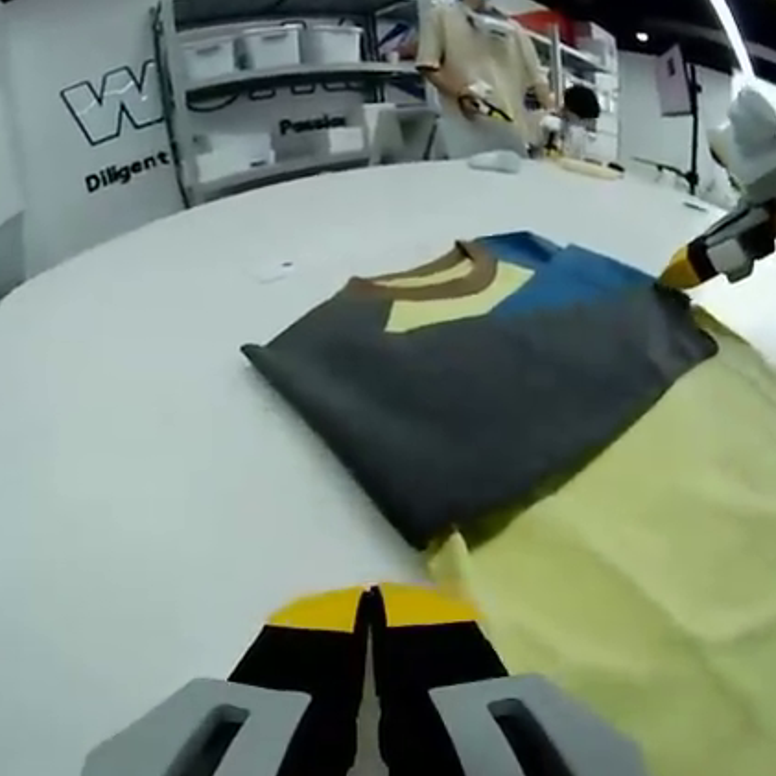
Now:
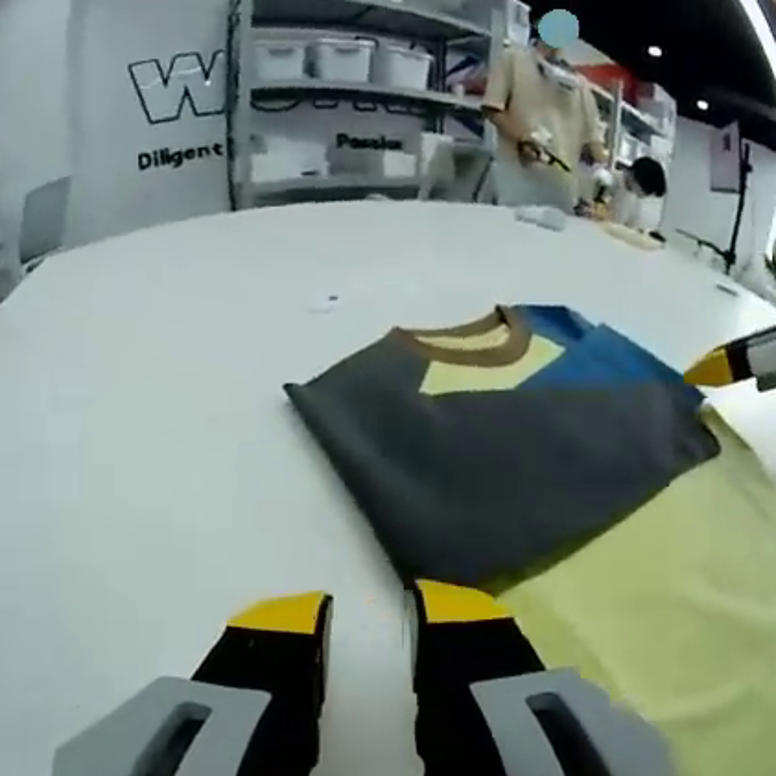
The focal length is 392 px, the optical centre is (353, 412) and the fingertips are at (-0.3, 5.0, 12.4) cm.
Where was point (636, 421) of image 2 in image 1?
[625, 330]
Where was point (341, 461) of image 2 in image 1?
[314, 415]
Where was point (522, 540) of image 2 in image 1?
[524, 463]
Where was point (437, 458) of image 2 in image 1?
[417, 393]
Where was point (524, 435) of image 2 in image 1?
[506, 359]
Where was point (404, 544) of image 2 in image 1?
[391, 486]
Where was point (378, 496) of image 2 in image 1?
[358, 444]
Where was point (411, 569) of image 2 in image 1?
[400, 511]
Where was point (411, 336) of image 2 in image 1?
[371, 282]
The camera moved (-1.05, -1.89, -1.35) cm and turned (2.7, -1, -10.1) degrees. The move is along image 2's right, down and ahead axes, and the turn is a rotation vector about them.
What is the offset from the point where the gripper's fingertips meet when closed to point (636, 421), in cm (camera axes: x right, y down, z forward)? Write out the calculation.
Same point in image 1: (625, 330)
Lens distortion: too large to triangulate
Depth by eye: about 23.4 cm
Right of the camera: about 21.0 cm
Down from the camera: about 0.6 cm
Offset = (right, down, depth) - fingertips = (21.0, 0.6, 23.4) - (-0.3, 5.0, 12.4) = (21.3, -4.4, 11.0) cm
Between the fingers? no
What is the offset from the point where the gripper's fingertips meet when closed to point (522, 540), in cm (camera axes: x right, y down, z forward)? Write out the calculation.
Same point in image 1: (524, 463)
Lens distortion: too large to triangulate
Depth by eye: about 16.3 cm
Right of the camera: about 7.9 cm
Down from the camera: about 6.0 cm
Offset = (right, down, depth) - fingertips = (7.9, 6.0, 16.3) - (-0.3, 5.0, 12.4) = (8.2, 1.0, 3.9) cm
Between the fingers? no
